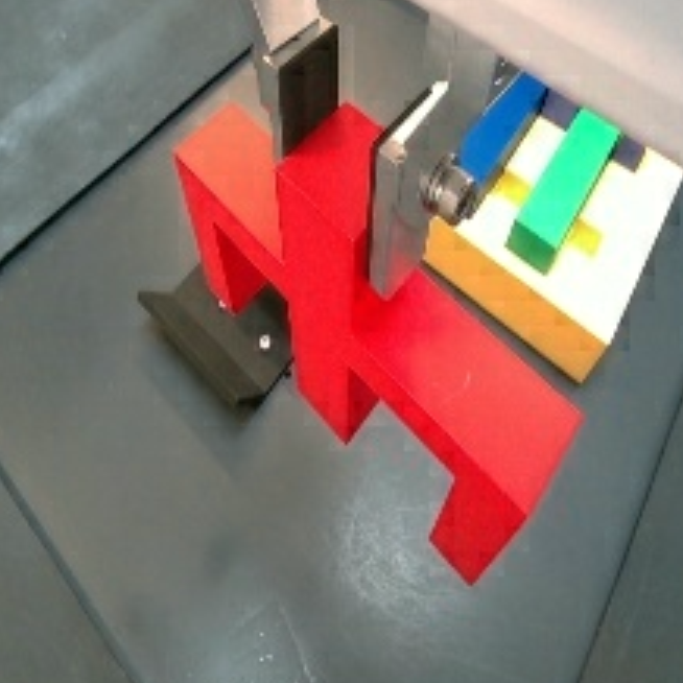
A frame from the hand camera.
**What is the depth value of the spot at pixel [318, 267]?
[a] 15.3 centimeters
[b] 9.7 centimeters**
[a] 15.3 centimeters

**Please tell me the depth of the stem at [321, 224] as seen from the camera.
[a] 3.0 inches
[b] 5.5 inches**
[b] 5.5 inches

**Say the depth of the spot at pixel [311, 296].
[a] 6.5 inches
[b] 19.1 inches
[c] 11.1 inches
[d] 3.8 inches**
[a] 6.5 inches

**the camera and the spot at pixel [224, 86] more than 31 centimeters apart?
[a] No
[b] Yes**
[b] Yes

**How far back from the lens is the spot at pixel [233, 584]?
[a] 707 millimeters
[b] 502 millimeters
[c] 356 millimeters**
[c] 356 millimeters

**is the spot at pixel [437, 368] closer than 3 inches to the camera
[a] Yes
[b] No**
[b] No

